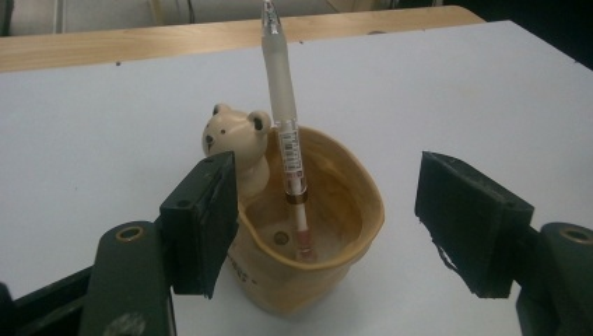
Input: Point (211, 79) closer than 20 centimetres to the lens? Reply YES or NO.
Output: NO
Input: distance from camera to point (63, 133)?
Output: 23.2 centimetres
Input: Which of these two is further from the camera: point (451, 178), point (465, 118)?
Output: point (465, 118)
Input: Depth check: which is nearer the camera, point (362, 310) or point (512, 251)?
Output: point (512, 251)
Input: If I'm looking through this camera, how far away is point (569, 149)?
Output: 31.5 centimetres
